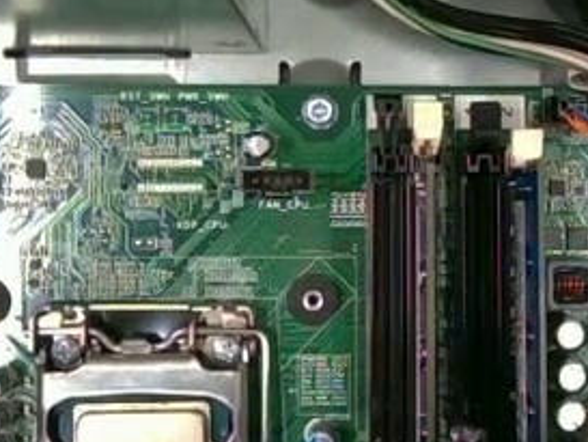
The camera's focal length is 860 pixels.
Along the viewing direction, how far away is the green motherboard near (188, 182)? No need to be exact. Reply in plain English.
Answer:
Estimated at 201 mm.
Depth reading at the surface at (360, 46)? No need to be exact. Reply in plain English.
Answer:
The depth is 207 mm.
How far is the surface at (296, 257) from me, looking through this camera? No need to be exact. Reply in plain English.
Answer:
Estimated at 201 mm.
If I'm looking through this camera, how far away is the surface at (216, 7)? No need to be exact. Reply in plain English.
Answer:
155 mm.
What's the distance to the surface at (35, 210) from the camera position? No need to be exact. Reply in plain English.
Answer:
Maybe 203 mm.
